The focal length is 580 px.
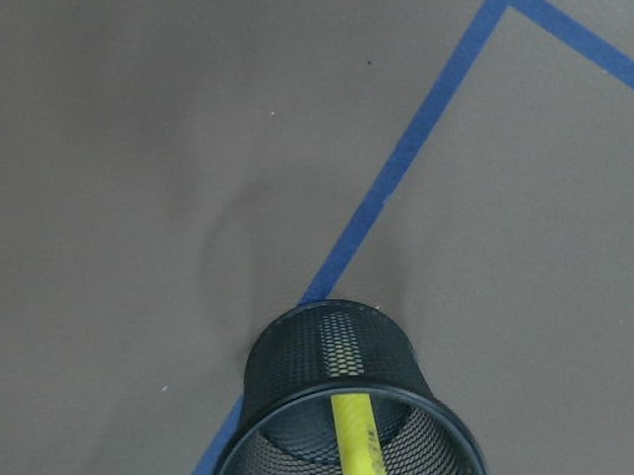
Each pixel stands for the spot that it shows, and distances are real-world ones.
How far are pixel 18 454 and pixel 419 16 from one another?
10.67 inches

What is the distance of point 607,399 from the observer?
11.02 inches

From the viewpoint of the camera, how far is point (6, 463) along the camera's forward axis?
276 millimetres

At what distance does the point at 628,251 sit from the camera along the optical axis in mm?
267

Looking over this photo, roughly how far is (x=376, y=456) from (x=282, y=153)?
13.1 cm

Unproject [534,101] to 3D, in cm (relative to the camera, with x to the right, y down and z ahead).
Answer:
(9.6, -6.0, 25.4)

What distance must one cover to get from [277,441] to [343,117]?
153mm

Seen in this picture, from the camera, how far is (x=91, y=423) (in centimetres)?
27.4

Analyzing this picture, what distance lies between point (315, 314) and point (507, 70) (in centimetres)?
13.7

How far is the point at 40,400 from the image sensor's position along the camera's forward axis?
0.889 feet

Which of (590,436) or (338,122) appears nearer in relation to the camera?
(338,122)

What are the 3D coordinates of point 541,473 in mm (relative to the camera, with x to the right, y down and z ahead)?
(113, 119, 285)

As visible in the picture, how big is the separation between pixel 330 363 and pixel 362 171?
0.093 m

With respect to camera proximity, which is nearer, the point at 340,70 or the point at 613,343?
the point at 340,70

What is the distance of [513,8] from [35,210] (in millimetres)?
224

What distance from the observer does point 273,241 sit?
262mm

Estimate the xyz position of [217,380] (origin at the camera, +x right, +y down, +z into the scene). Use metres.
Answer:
(-0.046, 0.067, 0.272)

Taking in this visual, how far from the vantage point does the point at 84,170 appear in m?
0.254

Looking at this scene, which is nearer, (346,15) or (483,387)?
(346,15)

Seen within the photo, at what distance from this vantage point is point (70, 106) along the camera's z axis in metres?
0.250

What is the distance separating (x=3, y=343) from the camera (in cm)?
26.6
